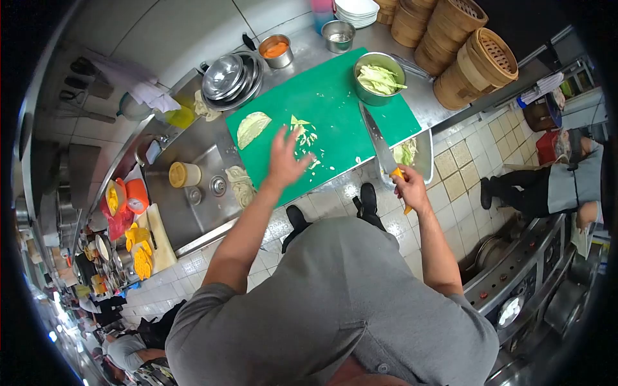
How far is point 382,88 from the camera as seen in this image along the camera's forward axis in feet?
1.676

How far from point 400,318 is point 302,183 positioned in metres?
0.484

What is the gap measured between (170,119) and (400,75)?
2.810 ft

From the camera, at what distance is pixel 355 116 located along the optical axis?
1.963 feet

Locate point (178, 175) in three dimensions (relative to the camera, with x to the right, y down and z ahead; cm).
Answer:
(-72.9, -6.7, 87.6)

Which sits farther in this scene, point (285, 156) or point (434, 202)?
point (434, 202)

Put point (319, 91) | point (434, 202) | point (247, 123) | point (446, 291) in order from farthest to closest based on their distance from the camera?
point (434, 202)
point (319, 91)
point (247, 123)
point (446, 291)

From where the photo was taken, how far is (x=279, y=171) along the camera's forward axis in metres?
0.505

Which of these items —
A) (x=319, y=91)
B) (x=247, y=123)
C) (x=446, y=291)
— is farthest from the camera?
(x=319, y=91)

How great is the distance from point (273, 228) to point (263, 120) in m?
1.128

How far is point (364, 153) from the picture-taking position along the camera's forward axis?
61.3 centimetres

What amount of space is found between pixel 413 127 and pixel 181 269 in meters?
2.416

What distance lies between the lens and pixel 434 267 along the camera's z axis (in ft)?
1.299

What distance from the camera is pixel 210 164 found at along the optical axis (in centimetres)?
105.4

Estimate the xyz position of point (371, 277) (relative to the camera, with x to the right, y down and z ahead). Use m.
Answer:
(0.082, 0.129, 0.255)

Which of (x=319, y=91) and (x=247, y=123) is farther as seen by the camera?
(x=319, y=91)

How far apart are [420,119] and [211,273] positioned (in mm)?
747

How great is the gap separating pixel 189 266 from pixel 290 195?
1814 millimetres

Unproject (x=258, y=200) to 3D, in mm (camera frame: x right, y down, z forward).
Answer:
(-140, 31, 477)

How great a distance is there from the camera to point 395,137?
0.589 m

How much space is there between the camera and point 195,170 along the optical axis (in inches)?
38.71

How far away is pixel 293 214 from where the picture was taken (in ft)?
4.943
